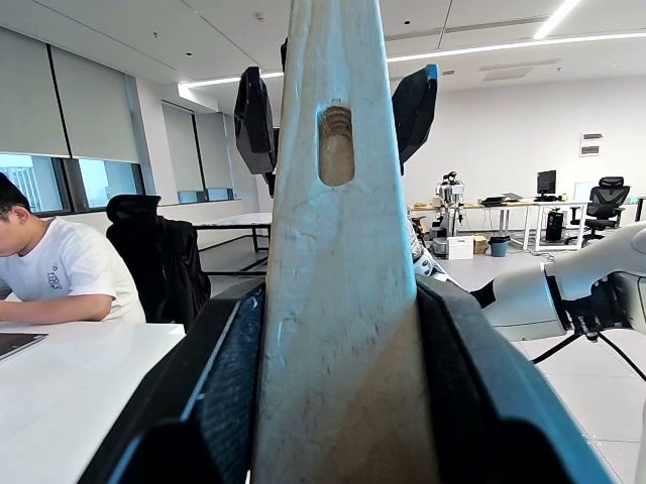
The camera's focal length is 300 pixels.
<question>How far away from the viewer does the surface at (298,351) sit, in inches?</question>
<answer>I'd say 2.8in.</answer>
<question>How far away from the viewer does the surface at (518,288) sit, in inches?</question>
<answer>I'd say 12.5in.</answer>
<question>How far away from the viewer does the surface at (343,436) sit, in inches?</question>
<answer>I'd say 2.6in.</answer>
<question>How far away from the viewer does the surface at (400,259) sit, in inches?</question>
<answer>I'd say 3.0in.</answer>
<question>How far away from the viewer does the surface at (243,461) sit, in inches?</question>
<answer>I'd say 2.6in.</answer>
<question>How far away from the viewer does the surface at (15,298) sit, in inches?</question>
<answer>I'd say 40.0in.</answer>
